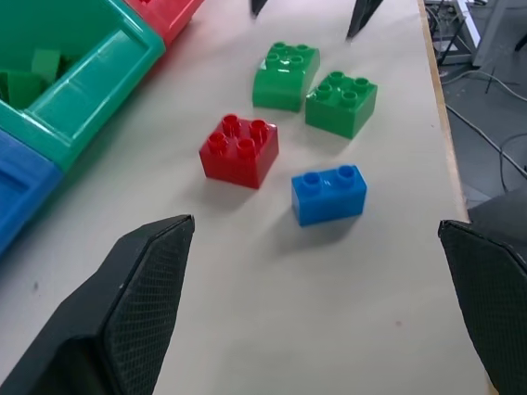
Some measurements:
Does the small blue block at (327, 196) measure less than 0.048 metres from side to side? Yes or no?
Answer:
Yes.
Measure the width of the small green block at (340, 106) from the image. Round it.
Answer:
0.04 metres.
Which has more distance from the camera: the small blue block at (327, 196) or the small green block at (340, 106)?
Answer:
The small green block.
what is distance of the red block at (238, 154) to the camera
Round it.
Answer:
0.18 metres.
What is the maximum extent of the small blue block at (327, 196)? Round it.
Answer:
0.03 metres.
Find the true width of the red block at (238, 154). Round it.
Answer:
0.04 metres.
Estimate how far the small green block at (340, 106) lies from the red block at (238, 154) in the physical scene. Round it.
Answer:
0.07 metres.
